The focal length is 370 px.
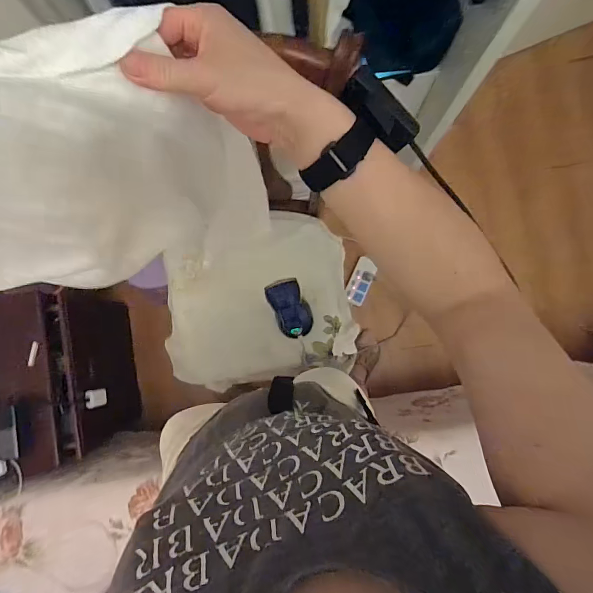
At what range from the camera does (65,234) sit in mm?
360

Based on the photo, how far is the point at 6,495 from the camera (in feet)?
3.068

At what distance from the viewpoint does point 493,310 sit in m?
0.288

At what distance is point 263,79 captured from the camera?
0.265 m

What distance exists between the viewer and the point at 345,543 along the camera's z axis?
217mm

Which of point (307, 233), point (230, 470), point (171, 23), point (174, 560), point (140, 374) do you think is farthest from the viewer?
point (140, 374)

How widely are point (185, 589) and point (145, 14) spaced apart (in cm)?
36.5

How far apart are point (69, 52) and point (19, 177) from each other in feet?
0.322

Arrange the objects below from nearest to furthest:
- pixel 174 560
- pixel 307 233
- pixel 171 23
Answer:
pixel 174 560, pixel 171 23, pixel 307 233

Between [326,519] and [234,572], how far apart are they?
0.064 metres

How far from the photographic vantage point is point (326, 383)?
73.2 cm

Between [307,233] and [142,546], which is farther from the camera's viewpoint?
[307,233]

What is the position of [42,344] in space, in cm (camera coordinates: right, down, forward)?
(-67.1, 12.8, 96.7)

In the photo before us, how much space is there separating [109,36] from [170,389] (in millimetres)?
1356

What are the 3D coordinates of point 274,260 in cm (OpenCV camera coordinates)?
(-5.3, -8.6, 90.6)

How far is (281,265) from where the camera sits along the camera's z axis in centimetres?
90.7

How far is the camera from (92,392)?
3.355 ft

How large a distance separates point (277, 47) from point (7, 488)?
120.4cm

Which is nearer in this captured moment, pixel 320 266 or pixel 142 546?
pixel 142 546

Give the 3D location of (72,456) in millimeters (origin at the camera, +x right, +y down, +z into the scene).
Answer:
(-597, 427, 967)

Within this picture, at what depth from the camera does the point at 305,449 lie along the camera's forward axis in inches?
12.05

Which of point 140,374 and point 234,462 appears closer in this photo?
point 234,462

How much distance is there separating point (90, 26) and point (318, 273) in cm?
71.6
